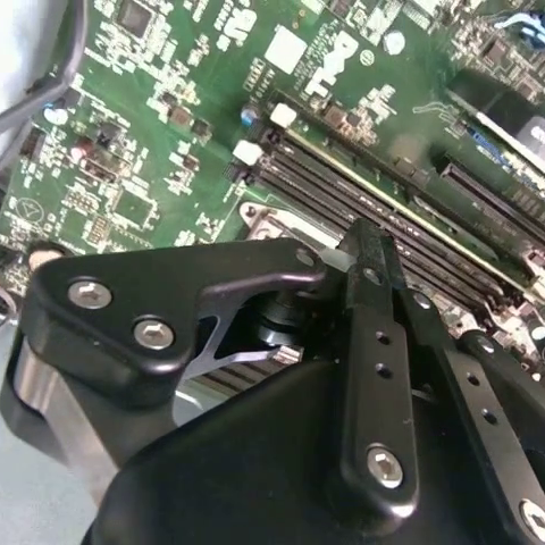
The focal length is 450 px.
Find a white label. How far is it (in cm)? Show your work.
Pixel: (345, 44)
Edges: (316, 93), (351, 36)
Apparent span = sqrt((351 - 316)^2 + (93 - 36)^2) = 67 px
Physical span: about 2.5 cm
Depth = focal length * physical span / apparent span = 450 * 2.5 / 67 = 16.8 cm
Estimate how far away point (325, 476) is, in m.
0.06
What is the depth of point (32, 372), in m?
0.07
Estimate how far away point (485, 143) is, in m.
0.19
